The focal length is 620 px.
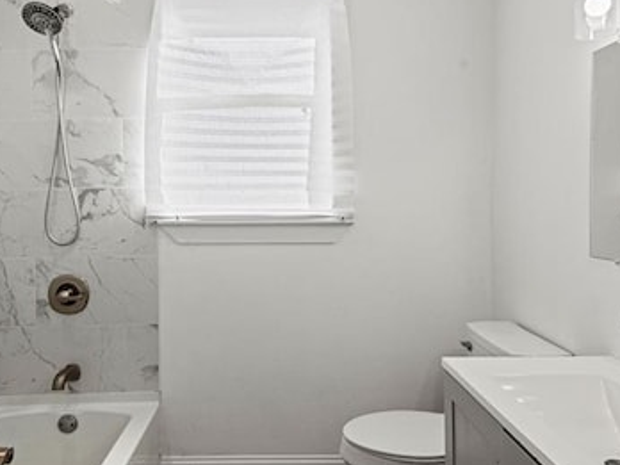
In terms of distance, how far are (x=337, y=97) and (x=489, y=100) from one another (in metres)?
0.67

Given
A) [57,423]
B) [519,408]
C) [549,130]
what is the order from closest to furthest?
[519,408]
[549,130]
[57,423]

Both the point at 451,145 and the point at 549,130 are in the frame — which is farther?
the point at 451,145

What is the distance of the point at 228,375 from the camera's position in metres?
2.76

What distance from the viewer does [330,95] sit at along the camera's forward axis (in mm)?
2712

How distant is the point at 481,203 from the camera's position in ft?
9.17

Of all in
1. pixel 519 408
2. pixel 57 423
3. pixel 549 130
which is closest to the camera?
pixel 519 408

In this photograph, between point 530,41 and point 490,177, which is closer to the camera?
point 530,41

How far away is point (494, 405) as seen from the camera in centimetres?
139

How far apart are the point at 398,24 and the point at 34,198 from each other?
69.5 inches

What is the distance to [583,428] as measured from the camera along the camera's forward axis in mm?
1467

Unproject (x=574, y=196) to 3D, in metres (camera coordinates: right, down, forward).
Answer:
(0.83, -0.11, 2.01)

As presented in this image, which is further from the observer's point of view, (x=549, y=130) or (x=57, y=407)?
(x=57, y=407)

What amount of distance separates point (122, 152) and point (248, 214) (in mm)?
617

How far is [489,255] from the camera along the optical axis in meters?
2.80

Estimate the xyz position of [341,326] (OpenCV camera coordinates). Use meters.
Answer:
(0.13, 0.41, 2.78)

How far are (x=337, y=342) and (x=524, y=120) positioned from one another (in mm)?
1207

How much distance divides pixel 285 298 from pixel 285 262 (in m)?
0.16

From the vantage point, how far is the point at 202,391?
2760 mm

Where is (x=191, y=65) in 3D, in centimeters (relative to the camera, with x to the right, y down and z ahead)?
(-51, -73, 265)

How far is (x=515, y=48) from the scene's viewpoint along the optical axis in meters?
2.50

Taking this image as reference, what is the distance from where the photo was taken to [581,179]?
1.95m

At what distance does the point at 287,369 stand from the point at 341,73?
132 centimetres
